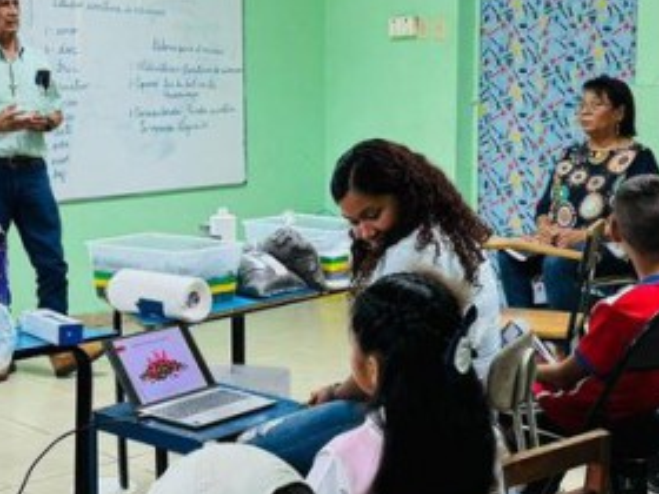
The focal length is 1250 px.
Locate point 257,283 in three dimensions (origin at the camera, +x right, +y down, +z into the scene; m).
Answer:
(-0.22, 0.11, 3.81)

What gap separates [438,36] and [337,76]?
78 centimetres

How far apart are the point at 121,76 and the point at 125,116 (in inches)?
8.2

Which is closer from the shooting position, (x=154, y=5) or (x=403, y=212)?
(x=403, y=212)

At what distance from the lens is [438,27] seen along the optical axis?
6850 millimetres

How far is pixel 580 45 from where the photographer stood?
6.49 m

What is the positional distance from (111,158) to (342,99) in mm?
1659

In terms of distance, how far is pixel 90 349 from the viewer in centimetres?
352

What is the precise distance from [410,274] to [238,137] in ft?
16.4

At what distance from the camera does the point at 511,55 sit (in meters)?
6.80

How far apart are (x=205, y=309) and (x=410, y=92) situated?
3.79 m

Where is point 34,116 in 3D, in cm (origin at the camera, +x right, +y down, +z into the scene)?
(-120, -53, 497)

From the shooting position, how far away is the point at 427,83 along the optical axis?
6953 mm

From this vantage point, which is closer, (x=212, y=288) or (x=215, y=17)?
(x=212, y=288)

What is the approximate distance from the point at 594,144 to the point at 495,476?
3422 mm

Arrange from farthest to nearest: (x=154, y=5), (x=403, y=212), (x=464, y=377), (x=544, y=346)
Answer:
(x=154, y=5) > (x=544, y=346) > (x=403, y=212) > (x=464, y=377)

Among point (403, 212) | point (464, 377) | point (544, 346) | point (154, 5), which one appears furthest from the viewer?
point (154, 5)

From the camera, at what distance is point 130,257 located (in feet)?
12.9

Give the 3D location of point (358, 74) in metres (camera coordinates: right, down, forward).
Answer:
(0.17, -1.01, 7.30)

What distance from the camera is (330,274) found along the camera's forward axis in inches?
159

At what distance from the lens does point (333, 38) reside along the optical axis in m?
7.39

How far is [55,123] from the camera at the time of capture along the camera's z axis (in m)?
4.98

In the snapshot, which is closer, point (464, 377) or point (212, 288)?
point (464, 377)
